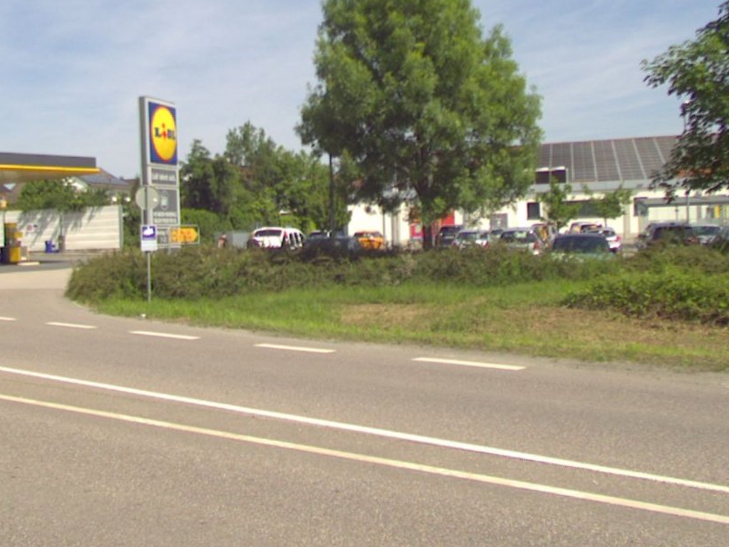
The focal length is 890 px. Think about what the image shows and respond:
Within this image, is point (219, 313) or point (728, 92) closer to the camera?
point (219, 313)

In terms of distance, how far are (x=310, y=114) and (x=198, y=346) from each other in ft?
31.5

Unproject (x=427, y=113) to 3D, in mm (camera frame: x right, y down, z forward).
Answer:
(1322, -3334, 19275)

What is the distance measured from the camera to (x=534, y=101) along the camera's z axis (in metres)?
20.9

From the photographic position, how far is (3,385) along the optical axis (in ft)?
30.8

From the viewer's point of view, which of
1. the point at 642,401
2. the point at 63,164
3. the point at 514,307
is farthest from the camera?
the point at 63,164

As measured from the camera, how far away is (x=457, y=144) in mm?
19844

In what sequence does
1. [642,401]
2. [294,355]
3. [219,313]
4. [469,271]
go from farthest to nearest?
[469,271] > [219,313] > [294,355] > [642,401]

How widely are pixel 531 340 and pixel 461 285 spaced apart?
6.96 metres

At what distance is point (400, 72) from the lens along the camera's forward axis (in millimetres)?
20245

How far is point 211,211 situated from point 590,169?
32.3m

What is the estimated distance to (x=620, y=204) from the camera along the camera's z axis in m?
67.2

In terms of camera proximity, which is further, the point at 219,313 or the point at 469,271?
the point at 469,271

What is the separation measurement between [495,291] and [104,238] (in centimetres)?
5034

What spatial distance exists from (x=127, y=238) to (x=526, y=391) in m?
58.9

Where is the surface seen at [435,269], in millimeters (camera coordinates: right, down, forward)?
(1551, -104, 20393)

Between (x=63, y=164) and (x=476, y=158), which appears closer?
(x=476, y=158)

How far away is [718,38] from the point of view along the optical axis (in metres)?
19.6

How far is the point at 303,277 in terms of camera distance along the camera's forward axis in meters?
20.8

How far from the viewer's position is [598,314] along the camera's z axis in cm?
1591

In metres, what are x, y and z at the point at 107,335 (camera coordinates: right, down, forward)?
(-4.60, 1.07, 15.55)

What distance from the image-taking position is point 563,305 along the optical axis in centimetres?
1663

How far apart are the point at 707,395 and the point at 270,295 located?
1284 centimetres
